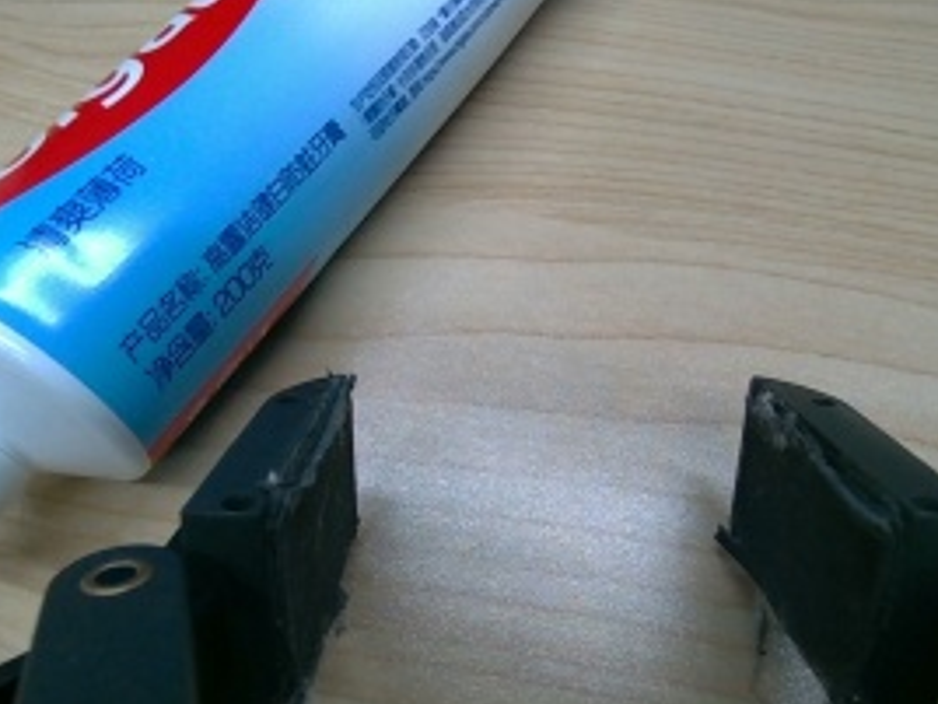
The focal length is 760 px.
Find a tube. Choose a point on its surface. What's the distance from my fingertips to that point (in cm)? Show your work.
Where the fingertips would meet: at (545, 453), depth: about 11.2 cm
Tube: at (180, 215), depth: about 9.6 cm
Ahead = object depth - fingertip depth = 9.6 - 11.2 = -1.6 cm
Right of the fingertips: about -4.7 cm
Down from the fingertips: about -3.1 cm
Total distance = sqrt(ahead^2 + right^2 + down^2) = sqrt((-1.6)^2 + (-4.7)^2 + (-3.1)^2) = 5.9 cm
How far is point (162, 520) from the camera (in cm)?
11.0
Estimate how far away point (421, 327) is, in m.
0.126
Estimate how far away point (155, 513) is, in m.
0.110
